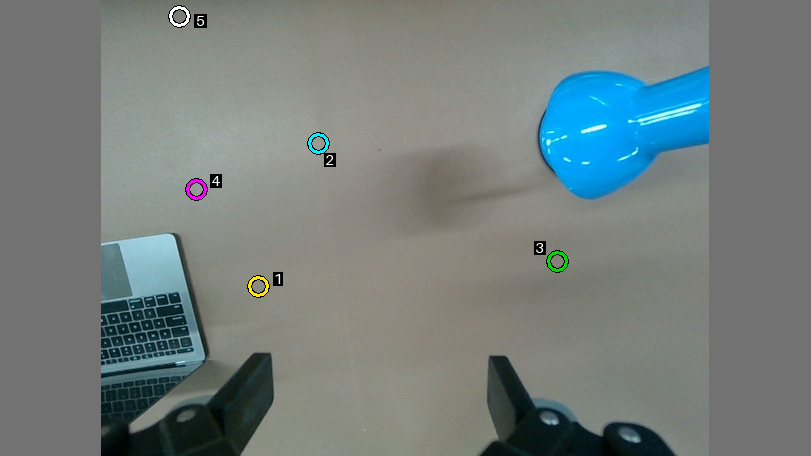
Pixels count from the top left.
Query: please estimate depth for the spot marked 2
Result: roughly 545 mm
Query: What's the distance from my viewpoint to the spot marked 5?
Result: roughly 513 mm
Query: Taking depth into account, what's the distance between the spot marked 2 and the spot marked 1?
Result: roughly 242 mm
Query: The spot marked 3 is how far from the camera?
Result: roughly 584 mm
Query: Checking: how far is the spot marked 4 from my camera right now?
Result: roughly 551 mm
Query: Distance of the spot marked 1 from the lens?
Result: roughly 577 mm
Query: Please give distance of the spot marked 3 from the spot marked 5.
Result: roughly 665 mm
